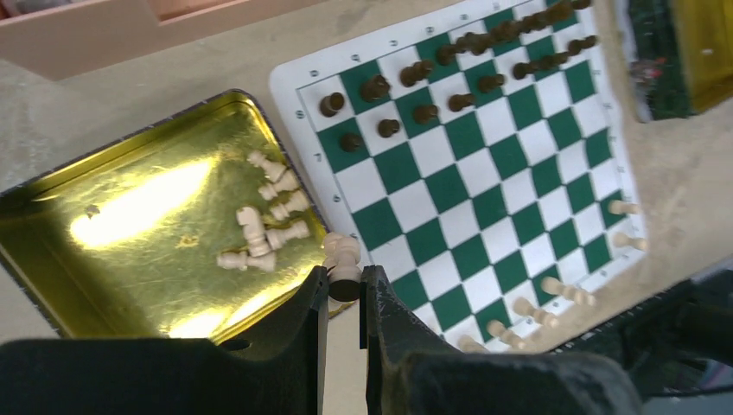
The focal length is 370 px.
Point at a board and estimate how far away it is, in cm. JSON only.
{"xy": [469, 198], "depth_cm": 35.3}
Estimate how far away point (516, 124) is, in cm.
36.2
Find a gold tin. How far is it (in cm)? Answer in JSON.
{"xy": [117, 225], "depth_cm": 26.4}
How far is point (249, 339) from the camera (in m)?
0.076
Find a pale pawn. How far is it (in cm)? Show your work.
Pixel: (273, 168)
Edge pixels: (249, 154), (281, 175)
Size in the image = √((281 - 249)² + (175 - 154)²) = 38 px
Physical size ≈ 2.9 cm
Depth = focal length × physical size / size in the image = 370 × 2.9 / 38 = 28.2 cm
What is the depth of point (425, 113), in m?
0.312
